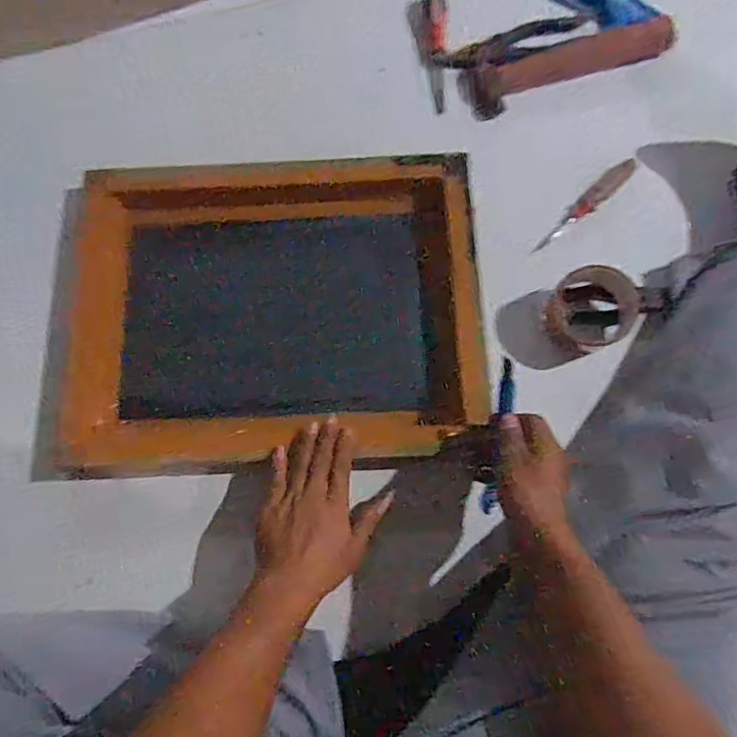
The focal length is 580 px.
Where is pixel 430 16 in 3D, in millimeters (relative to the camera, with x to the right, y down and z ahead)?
(76, -444, 761)

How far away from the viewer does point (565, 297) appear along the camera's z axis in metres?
0.65

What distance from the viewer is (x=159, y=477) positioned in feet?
1.96

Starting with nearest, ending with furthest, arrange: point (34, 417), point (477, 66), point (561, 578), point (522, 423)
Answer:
point (561, 578), point (522, 423), point (34, 417), point (477, 66)

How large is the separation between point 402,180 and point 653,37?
350 millimetres

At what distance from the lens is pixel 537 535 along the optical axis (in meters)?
0.50

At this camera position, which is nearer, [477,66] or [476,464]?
[476,464]

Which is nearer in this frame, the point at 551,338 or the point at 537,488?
the point at 537,488

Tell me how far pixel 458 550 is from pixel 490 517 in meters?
0.04

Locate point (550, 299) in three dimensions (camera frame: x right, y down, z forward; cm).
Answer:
(19.8, -7.4, 65.3)

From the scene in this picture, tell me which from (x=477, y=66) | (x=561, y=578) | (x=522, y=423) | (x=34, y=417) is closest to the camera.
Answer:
(x=561, y=578)

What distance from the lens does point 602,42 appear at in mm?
731

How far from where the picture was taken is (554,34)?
740 mm

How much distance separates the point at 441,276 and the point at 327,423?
0.21 metres

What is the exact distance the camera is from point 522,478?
0.53 metres

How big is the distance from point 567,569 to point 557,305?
0.963ft

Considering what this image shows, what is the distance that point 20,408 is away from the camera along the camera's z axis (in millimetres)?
606

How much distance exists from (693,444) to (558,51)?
500 millimetres

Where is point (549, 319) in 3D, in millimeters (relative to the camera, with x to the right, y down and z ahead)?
(198, -53, 656)

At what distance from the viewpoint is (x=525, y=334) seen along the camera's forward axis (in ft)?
2.17

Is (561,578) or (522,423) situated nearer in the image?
(561,578)

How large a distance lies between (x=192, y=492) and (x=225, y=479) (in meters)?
0.04

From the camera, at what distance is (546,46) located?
744mm
